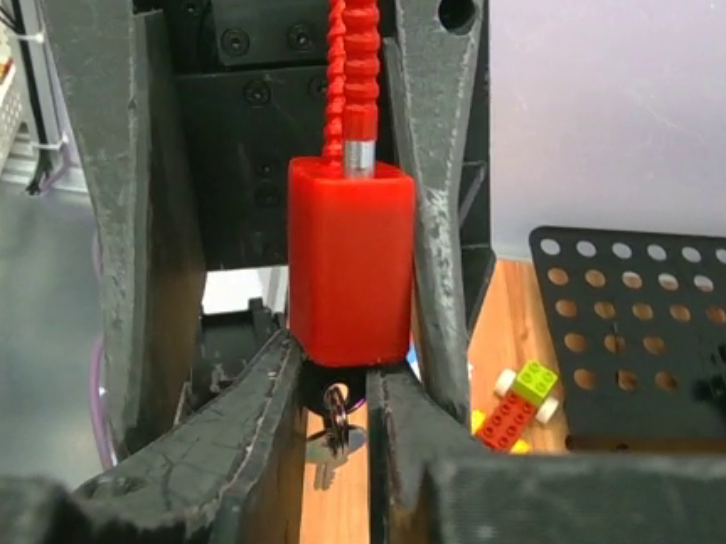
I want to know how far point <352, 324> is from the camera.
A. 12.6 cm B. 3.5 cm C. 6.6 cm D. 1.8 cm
A
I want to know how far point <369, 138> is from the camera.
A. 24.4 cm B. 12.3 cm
B
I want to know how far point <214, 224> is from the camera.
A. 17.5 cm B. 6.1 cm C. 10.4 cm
A
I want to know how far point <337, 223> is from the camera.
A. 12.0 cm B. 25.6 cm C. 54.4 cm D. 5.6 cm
A
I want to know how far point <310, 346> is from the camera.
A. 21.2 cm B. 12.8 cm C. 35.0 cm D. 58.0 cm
B
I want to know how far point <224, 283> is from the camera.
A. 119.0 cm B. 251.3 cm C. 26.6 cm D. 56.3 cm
D
